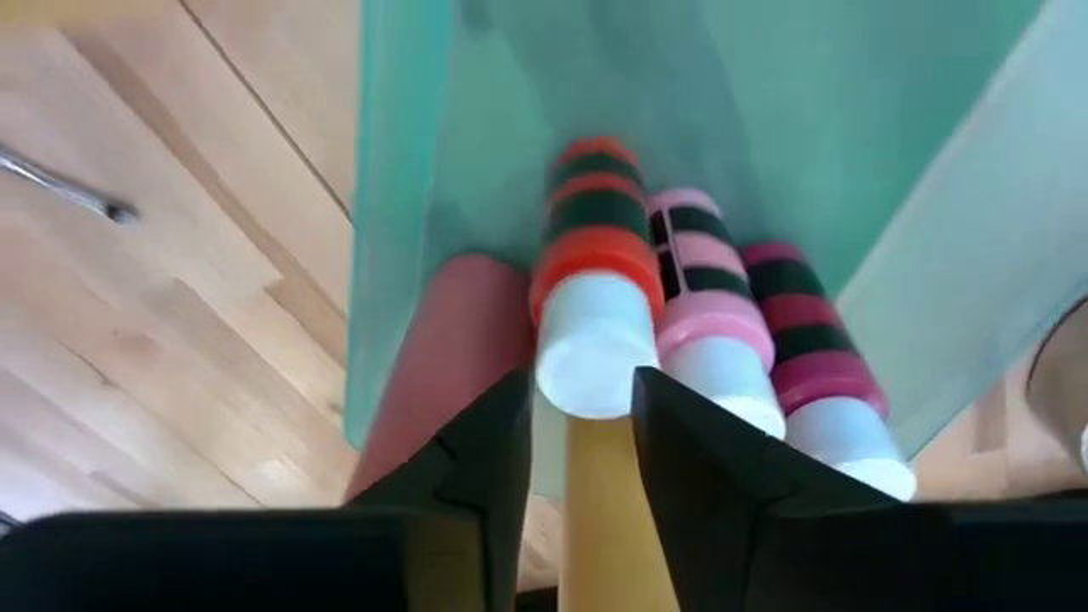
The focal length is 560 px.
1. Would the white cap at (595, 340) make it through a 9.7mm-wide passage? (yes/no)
No.
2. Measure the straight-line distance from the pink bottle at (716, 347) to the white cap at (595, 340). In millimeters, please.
47mm.
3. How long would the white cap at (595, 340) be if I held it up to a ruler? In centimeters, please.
3.3cm.
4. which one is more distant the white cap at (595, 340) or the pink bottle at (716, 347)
The pink bottle.
